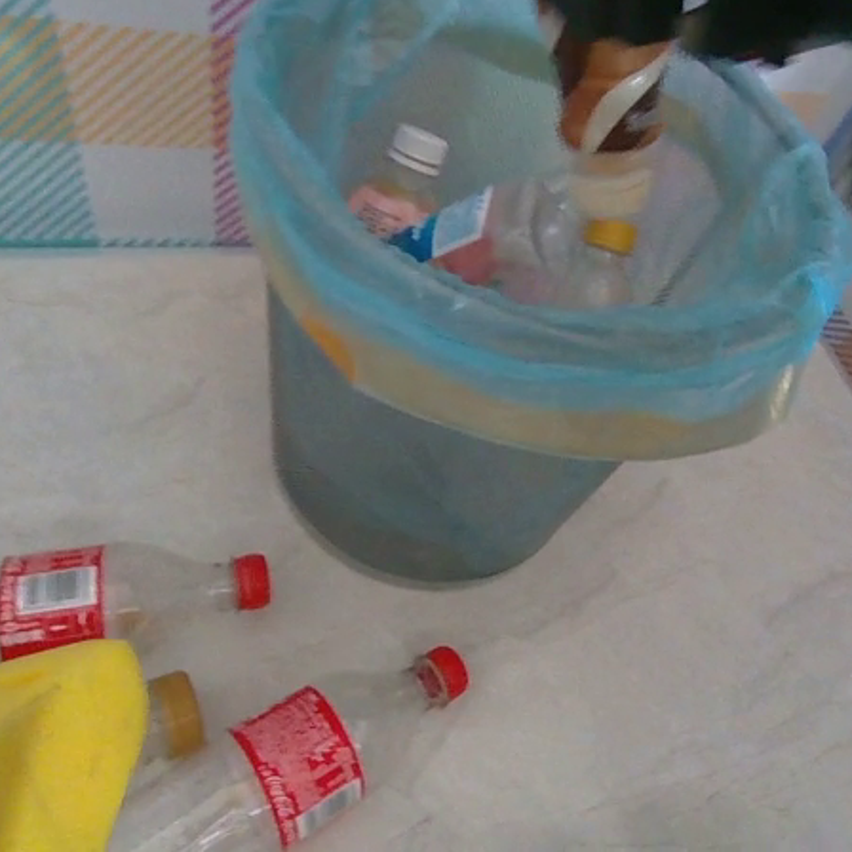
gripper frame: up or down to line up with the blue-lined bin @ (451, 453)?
Down.
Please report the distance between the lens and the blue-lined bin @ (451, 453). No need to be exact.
332 mm.
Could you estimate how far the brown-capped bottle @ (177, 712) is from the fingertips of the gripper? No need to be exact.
332 mm.
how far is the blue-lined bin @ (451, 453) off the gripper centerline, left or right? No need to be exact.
20 mm left.
